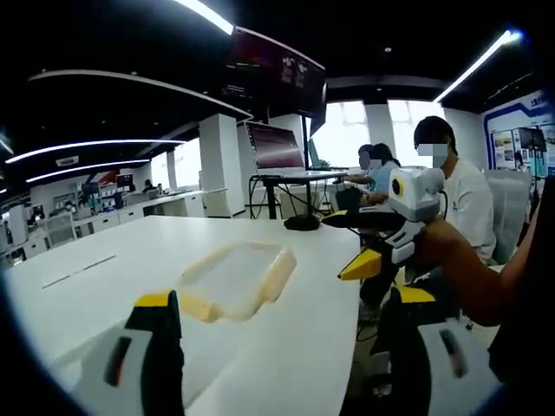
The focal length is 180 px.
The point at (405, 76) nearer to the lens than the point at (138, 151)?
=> Yes
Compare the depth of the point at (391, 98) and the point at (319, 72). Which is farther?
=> The point at (391, 98)
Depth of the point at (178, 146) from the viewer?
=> Around 5.07 metres
